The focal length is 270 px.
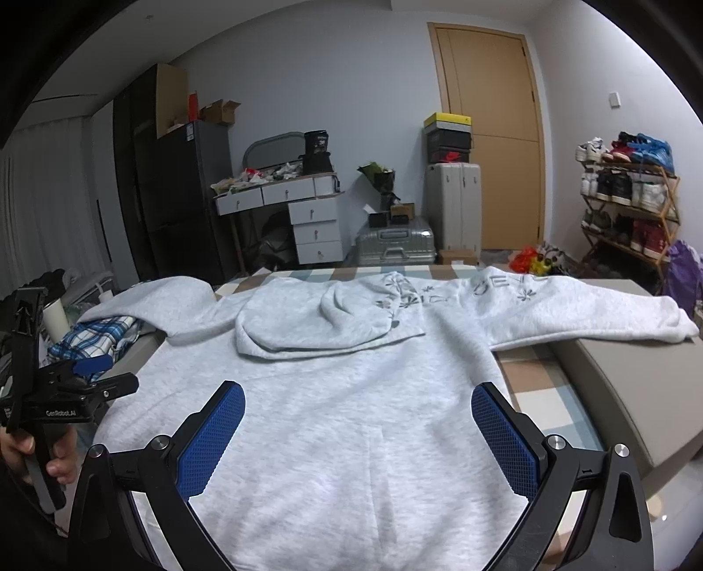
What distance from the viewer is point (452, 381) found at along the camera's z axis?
0.309m

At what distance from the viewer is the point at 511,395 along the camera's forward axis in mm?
280

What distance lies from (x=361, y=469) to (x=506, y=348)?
9.89 inches

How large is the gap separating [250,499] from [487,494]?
205 mm

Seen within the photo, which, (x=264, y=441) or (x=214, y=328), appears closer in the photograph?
(x=264, y=441)

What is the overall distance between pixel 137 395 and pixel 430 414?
0.420 meters

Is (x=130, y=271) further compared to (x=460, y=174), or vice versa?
(x=130, y=271)

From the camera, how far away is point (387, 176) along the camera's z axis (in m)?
1.825

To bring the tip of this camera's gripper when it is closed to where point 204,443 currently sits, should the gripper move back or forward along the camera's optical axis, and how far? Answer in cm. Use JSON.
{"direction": "back", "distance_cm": 5.9}

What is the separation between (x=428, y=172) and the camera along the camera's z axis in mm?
1828

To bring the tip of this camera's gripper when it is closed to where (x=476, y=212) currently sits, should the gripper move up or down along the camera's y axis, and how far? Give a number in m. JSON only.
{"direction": "up", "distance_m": 0.646}

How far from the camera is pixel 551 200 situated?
1.838 metres

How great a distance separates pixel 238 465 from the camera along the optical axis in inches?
8.38

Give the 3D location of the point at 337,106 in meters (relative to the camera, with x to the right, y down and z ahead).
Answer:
(-0.186, -1.611, 1.777)

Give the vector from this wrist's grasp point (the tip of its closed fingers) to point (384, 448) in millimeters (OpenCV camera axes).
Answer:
(22, 102, 105)

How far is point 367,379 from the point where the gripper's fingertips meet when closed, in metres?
0.206

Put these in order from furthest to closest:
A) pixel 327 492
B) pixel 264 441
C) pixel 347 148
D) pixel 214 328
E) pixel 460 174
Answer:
pixel 347 148 > pixel 460 174 > pixel 214 328 > pixel 264 441 > pixel 327 492

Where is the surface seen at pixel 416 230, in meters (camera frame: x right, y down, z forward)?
(0.335, -0.441, 1.560)

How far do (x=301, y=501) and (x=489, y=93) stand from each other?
2.595 meters

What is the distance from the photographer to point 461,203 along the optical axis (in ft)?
5.254

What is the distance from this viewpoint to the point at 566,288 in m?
0.379

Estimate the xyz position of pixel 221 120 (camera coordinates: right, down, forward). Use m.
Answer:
(-1.206, -1.595, 1.731)

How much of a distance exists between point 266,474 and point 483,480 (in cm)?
19.7

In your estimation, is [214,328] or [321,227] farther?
[321,227]

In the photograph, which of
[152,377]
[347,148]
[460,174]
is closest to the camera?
[152,377]

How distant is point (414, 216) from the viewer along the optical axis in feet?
6.377

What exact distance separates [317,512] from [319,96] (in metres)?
2.471
